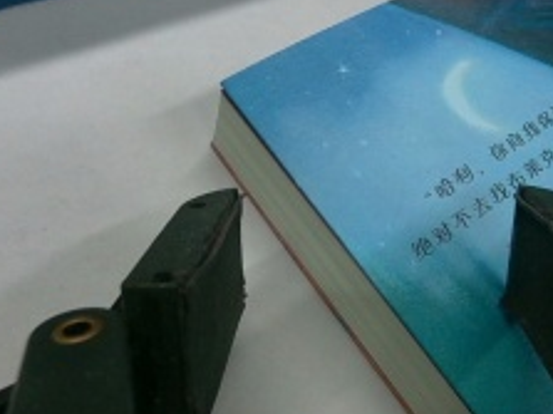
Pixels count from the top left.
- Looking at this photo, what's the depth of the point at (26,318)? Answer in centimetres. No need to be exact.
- about 11 cm
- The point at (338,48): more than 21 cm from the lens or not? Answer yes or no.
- no
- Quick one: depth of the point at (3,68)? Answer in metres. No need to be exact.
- about 0.14 m
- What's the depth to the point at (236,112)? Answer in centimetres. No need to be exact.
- about 12 cm
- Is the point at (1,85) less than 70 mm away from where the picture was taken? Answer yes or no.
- no
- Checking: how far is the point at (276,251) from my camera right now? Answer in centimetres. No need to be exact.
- about 13 cm
